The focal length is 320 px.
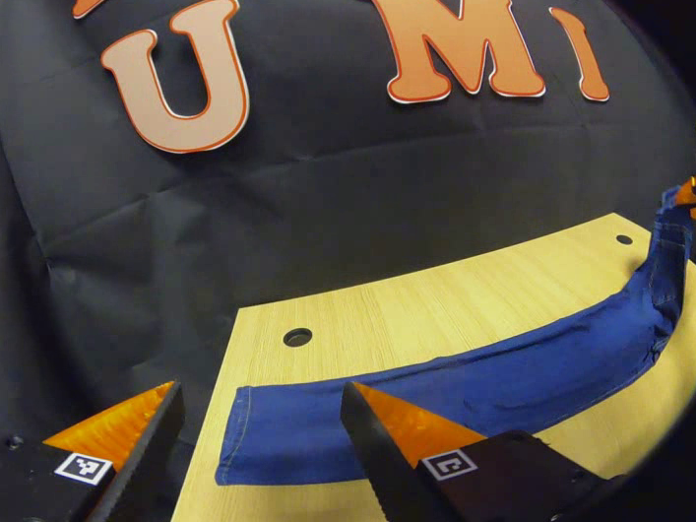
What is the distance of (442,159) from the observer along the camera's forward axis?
21.04 inches

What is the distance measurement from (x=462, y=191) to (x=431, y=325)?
0.289 meters

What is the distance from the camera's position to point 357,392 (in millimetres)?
138

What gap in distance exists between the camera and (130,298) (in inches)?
21.30

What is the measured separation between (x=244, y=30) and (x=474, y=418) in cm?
70.7

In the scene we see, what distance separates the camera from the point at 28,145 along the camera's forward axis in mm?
327

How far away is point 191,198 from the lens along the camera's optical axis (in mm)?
512

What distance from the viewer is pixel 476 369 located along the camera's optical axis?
424 mm

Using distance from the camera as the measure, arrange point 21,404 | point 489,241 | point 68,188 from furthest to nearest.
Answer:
point 489,241 > point 68,188 > point 21,404

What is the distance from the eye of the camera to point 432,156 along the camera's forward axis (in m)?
0.529

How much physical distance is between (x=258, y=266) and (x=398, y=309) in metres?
0.300

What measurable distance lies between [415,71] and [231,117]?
1.049 ft

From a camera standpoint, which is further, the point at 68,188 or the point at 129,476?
the point at 68,188

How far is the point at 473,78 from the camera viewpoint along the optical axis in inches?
17.01

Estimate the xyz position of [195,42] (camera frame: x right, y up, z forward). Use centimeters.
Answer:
(-20.6, 39.6, 33.9)

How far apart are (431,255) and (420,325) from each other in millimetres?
192

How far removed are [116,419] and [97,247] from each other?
56.5cm

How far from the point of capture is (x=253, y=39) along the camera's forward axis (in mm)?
362

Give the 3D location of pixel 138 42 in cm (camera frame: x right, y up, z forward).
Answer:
(-32.0, 43.8, 32.5)

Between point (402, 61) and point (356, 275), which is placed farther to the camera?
point (356, 275)

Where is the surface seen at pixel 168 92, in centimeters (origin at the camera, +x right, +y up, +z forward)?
(-28.2, 33.4, 39.9)

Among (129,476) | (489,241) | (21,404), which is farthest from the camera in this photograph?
(489,241)

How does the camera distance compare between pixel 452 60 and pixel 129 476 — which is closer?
pixel 129 476
